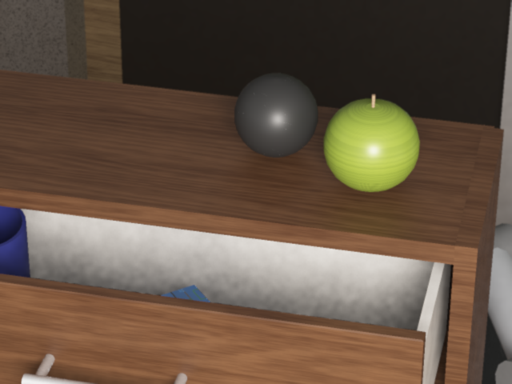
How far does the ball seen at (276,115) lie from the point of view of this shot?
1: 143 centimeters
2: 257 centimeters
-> 1
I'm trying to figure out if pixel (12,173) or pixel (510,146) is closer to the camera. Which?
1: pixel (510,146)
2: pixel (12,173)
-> 2
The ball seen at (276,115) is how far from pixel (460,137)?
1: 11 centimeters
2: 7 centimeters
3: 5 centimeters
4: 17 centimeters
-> 4
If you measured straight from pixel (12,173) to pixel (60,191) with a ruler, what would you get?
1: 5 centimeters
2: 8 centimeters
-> 1
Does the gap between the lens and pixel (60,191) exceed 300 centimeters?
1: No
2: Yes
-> 1
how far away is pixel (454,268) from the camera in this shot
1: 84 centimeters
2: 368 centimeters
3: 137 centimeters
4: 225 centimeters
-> 3
